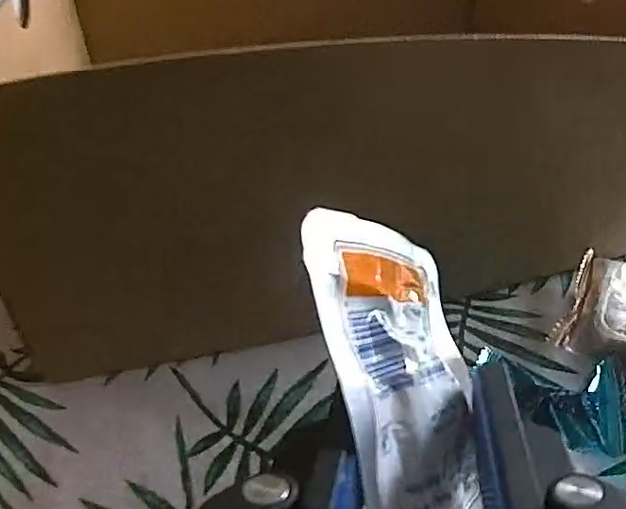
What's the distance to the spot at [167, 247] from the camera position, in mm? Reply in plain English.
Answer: The spot at [167, 247] appears at a camera distance of 183 millimeters.
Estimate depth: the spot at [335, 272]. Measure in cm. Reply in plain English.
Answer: Seen from the camera, the spot at [335, 272] lies at a depth of 10.6 centimeters.
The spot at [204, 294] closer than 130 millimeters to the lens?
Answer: no
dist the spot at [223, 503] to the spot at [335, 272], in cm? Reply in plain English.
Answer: Going straight from the spot at [223, 503] to the spot at [335, 272] covers 4.6 centimeters.
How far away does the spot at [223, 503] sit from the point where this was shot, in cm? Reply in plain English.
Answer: The spot at [223, 503] sits 8.0 centimeters from the camera.
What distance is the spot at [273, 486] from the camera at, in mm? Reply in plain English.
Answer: From the viewpoint of this photo, the spot at [273, 486] is 83 millimeters away.
